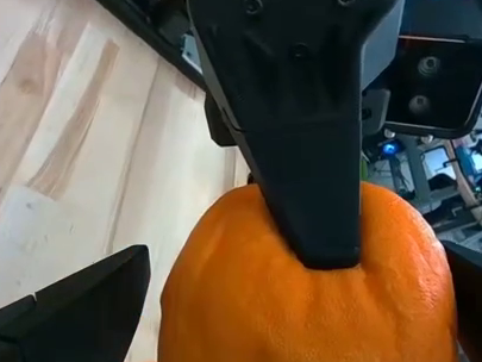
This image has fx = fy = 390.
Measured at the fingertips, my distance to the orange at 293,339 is 4 cm.
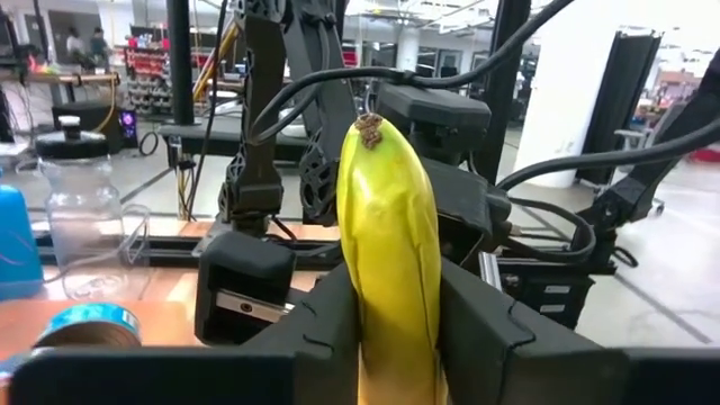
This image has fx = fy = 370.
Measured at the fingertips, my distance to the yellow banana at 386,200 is 4 cm.
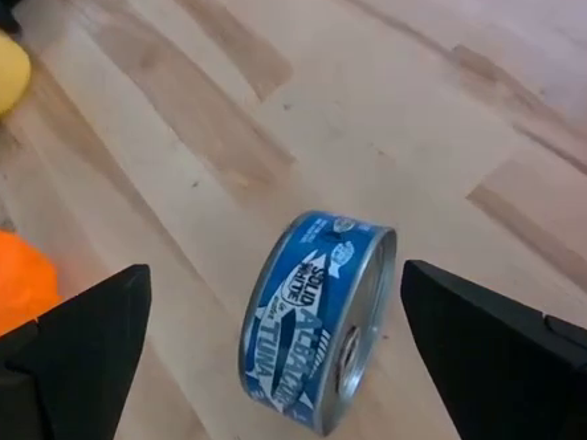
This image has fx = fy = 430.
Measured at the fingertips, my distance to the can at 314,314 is 3 cm.
